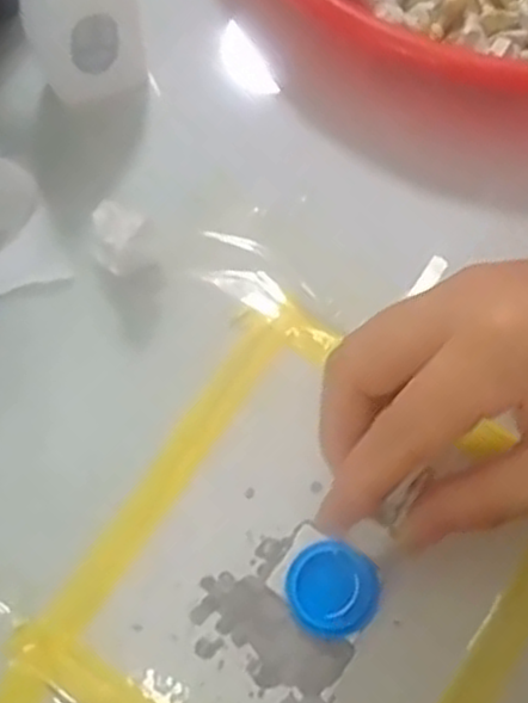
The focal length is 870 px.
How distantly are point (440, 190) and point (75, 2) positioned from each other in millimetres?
155

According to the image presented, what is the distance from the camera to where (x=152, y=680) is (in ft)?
0.905

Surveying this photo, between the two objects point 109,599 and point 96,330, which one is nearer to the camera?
point 109,599

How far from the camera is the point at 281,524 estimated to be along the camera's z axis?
294 mm

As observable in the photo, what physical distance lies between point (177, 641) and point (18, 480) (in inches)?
3.16

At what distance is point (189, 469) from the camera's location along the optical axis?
307mm

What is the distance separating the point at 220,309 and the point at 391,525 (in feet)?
0.368

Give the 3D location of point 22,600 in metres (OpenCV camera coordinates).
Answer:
(-0.080, 0.082, 0.290)

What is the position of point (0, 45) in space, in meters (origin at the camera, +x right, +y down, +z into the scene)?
(-0.111, -0.129, 0.369)

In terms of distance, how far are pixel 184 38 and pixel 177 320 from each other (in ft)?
0.396

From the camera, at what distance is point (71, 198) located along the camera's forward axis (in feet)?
1.126

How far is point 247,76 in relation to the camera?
1.155 feet

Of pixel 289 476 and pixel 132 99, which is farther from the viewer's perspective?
pixel 132 99

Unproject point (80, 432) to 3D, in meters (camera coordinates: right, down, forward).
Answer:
(-0.066, 0.029, 0.315)

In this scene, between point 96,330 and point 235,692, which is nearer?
point 235,692

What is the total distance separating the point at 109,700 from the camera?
275mm

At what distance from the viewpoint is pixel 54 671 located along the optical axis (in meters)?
0.279

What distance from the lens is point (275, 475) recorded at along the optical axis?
0.300 m

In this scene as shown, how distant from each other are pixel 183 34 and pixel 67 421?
0.165 m

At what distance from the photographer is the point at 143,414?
0.316 m

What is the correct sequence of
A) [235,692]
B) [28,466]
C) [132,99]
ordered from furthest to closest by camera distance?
[132,99] > [28,466] > [235,692]

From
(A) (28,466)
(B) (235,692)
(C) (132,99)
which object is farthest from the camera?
(C) (132,99)

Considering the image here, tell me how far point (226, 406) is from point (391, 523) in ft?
0.281
